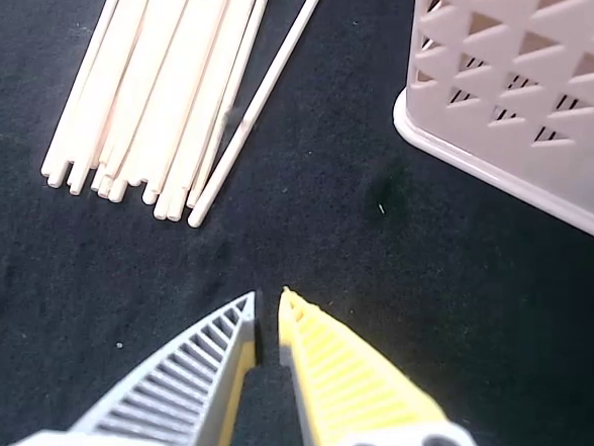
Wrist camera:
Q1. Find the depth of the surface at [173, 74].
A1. 22 centimeters

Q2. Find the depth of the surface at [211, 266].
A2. 18 centimeters

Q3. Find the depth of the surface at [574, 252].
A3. 17 centimeters

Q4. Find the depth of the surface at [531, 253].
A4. 17 centimeters

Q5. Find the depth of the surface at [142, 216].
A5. 19 centimeters

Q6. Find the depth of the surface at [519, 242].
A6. 17 centimeters

